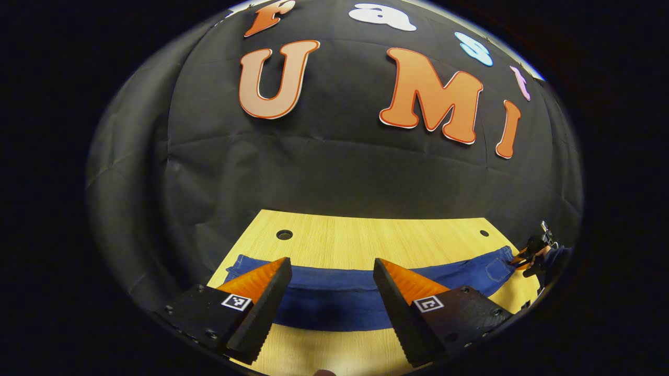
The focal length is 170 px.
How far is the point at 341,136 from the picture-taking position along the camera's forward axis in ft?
1.54

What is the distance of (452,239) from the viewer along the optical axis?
0.55 metres

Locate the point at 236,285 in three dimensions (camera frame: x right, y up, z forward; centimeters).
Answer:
(-7.1, -7.5, 8.8)

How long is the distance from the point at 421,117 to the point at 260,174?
580 mm

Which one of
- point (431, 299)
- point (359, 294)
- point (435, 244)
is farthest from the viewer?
point (435, 244)

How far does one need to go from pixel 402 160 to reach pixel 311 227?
1.367 feet

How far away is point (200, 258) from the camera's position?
22.45 inches

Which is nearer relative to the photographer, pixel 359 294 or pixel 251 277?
pixel 251 277

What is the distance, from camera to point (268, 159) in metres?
0.53

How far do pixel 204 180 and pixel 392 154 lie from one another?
2.357ft

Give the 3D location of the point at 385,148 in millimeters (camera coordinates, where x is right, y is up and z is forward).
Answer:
(157, 159, 486)

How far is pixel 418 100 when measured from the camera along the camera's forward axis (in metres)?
0.38

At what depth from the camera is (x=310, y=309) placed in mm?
284

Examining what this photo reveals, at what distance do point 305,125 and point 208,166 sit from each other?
1.384 feet

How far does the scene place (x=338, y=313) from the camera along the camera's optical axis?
0.28 meters

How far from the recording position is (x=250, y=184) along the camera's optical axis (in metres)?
0.58

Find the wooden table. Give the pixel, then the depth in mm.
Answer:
[366, 237], 576 mm

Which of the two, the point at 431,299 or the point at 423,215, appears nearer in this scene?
the point at 431,299
